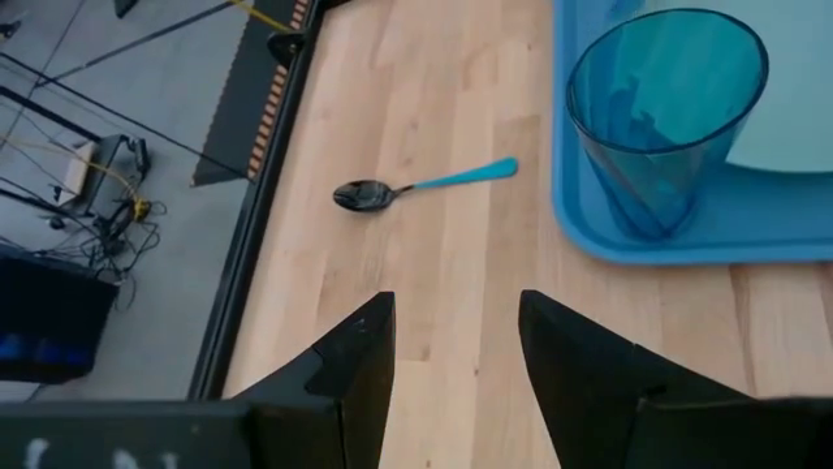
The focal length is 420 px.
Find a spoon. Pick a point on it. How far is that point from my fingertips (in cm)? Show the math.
Where the fingertips would meet: at (459, 312), depth ~ 11.0 cm
Spoon: at (362, 196), depth ~ 46.1 cm
Forward = object depth - fingertip depth = 46.1 - 11.0 = 35.1 cm
Right of the fingertips ~ -7.3 cm
Down from the fingertips ~ -6.6 cm
Distance = sqrt(forward**2 + right**2 + down**2) = sqrt(35.1**2 + (-7.3)**2 + (-6.6)**2) = 36.5 cm
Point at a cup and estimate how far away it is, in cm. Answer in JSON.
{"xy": [667, 84], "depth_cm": 25.3}
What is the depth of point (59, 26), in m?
3.80
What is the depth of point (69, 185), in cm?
230.8
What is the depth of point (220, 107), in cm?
225.3
